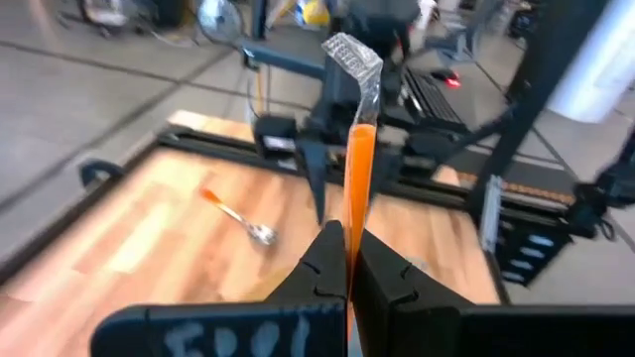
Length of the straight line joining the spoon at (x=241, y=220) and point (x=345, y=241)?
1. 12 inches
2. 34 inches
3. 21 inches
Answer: 3
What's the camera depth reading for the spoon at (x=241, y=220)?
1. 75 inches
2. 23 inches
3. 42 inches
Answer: 2
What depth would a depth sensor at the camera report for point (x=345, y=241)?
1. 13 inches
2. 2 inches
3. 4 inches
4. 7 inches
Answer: 3
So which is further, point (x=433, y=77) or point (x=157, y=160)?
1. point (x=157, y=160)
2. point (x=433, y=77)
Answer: 2
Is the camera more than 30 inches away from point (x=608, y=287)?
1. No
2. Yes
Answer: 2
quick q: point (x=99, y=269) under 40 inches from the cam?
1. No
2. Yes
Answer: 2
